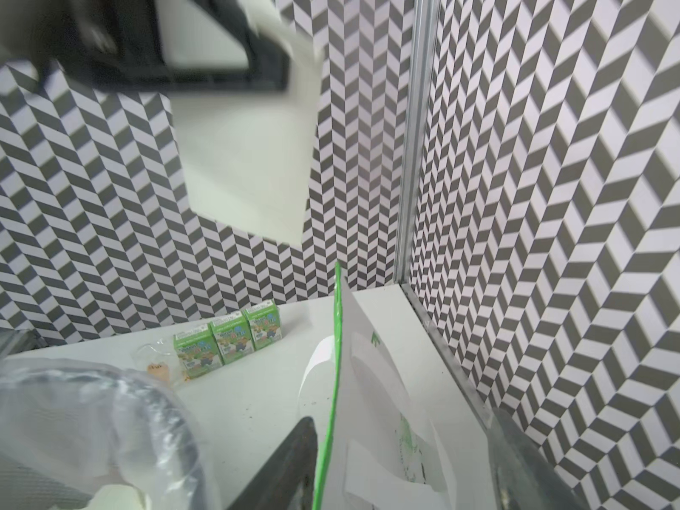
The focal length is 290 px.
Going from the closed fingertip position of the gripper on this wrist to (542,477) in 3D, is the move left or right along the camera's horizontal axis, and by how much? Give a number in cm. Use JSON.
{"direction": "right", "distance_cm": 2.1}

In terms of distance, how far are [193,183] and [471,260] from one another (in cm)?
38.8

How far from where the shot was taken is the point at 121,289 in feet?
1.92

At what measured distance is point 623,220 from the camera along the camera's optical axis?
8.35 inches

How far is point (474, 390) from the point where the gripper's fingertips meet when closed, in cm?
44.9

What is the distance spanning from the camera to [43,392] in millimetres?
182

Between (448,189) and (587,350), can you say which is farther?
(448,189)

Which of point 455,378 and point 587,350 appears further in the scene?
point 455,378

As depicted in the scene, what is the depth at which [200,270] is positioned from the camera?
23.89 inches

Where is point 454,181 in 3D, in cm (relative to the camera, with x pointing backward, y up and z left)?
(-45.6, 11.3, -19.3)

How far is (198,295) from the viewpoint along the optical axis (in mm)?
630

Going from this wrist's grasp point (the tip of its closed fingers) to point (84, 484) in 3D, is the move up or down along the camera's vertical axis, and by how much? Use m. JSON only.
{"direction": "down", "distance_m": 0.082}

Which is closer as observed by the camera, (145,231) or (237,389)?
(237,389)

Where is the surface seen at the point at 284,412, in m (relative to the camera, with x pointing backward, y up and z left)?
(-0.443, -0.225, 0.081)

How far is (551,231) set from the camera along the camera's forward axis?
0.922ft

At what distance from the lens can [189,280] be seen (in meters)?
0.61

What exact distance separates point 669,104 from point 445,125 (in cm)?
30.9

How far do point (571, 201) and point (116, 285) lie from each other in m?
0.72

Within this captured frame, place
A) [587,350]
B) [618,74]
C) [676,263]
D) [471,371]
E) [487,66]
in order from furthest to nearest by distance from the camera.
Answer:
[471,371]
[487,66]
[587,350]
[618,74]
[676,263]

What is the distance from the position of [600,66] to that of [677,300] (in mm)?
191

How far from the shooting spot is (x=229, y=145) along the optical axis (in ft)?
0.50

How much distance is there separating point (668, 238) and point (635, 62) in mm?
131

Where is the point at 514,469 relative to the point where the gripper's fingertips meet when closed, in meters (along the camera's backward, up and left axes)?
(0.035, 0.010, -0.019)

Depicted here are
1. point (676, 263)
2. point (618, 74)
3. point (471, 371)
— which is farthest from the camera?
point (471, 371)

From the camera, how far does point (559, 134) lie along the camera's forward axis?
0.862 ft

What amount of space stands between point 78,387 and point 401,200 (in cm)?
55.0

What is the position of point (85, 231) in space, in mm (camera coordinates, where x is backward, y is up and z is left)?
(-528, 34, 406)
